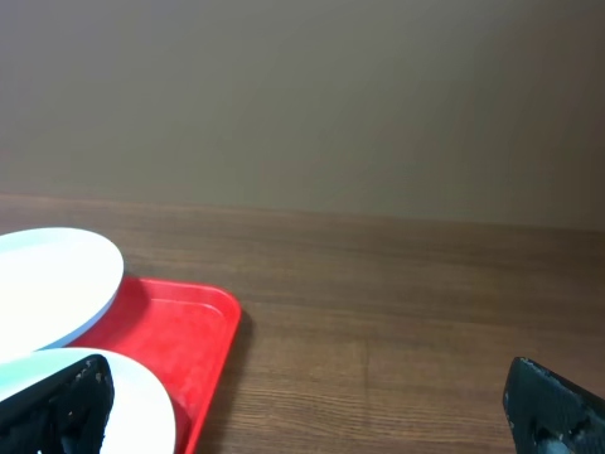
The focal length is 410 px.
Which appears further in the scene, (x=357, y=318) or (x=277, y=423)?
(x=357, y=318)

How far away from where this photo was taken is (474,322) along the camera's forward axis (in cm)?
41.5

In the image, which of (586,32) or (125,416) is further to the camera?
(586,32)

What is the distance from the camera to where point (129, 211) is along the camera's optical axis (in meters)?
0.60

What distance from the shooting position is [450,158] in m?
0.59

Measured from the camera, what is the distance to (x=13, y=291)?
395 mm

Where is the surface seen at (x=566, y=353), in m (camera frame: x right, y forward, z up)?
(0.250, 0.379, -0.120)

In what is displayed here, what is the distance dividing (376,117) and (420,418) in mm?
394

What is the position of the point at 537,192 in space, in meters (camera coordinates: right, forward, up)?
(0.355, 0.608, 0.052)

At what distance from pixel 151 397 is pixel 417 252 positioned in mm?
375

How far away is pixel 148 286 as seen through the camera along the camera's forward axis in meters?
0.42

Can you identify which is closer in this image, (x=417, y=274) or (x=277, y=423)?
(x=277, y=423)

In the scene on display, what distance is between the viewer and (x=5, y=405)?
68 millimetres

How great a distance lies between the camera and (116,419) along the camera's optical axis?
28.4 centimetres

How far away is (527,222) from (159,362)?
566 millimetres

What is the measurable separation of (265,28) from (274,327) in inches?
14.69

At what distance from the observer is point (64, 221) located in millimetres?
559

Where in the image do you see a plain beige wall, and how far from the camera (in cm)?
(313,101), 55.9 cm
